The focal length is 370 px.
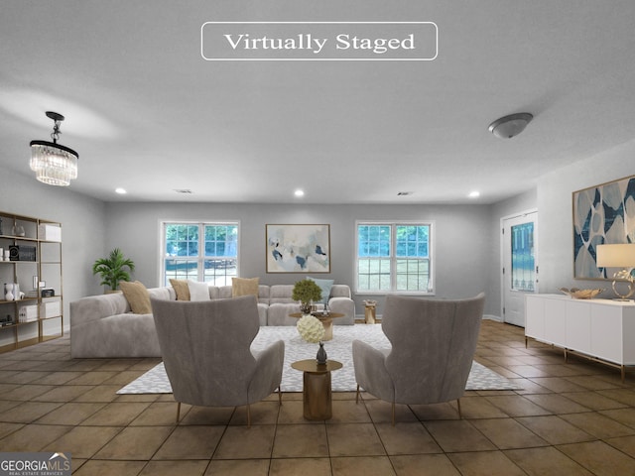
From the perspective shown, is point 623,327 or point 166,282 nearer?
point 623,327

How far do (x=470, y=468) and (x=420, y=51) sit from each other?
2464mm

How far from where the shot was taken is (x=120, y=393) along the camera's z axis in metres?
3.28

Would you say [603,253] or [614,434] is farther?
[603,253]

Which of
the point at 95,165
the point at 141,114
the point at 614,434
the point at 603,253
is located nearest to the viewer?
the point at 614,434

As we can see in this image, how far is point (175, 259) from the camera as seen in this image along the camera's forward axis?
7992mm

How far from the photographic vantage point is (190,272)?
8016 millimetres

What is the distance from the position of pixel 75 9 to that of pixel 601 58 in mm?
3089

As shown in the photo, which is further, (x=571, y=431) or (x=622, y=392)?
(x=622, y=392)

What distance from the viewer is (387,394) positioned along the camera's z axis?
8.50 feet

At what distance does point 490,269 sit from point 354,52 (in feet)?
22.9

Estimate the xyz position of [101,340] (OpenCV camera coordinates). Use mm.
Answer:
(-2610, 1242, 4488)

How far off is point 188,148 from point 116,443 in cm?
299

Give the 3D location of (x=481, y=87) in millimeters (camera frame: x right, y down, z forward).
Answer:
(1221, -1118, 2760)

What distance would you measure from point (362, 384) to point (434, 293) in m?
5.68

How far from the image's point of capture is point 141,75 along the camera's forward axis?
102 inches

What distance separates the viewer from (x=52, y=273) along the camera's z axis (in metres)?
6.17

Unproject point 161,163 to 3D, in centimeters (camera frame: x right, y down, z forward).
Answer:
(-204, -98, 484)

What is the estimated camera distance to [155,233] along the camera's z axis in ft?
25.8

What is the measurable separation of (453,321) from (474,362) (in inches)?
86.2

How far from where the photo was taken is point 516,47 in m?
2.25

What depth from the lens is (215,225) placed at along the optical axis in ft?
26.6

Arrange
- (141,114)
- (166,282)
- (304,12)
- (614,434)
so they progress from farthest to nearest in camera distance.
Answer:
(166,282) > (141,114) > (614,434) > (304,12)
